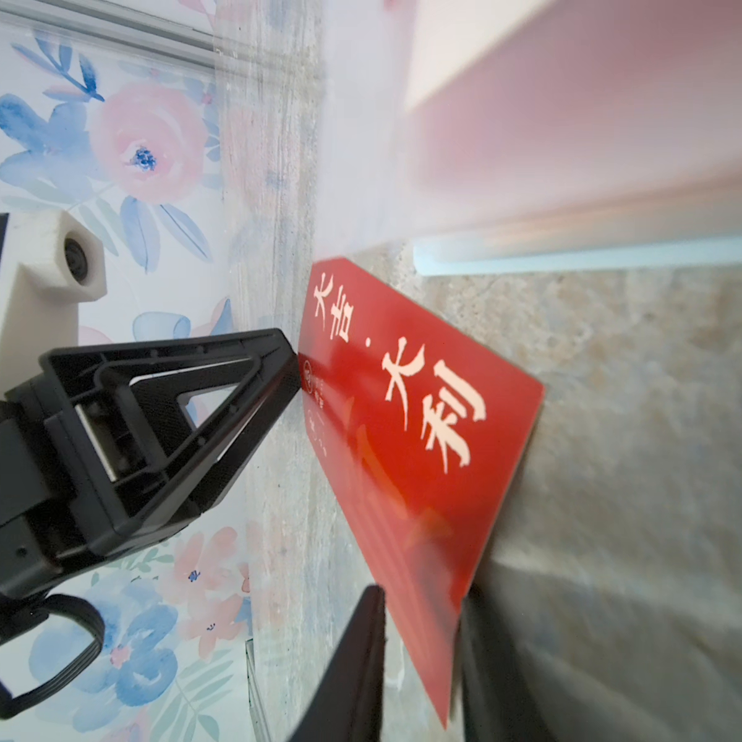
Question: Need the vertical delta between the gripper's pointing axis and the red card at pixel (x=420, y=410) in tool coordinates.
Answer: Up: 2.9 cm.

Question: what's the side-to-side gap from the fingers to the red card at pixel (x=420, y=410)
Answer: Left: 0.3 cm.

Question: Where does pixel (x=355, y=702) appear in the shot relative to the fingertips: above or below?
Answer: Below.

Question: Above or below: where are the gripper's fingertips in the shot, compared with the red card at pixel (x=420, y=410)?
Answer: Below.

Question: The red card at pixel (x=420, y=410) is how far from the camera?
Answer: Approx. 11.2 cm.

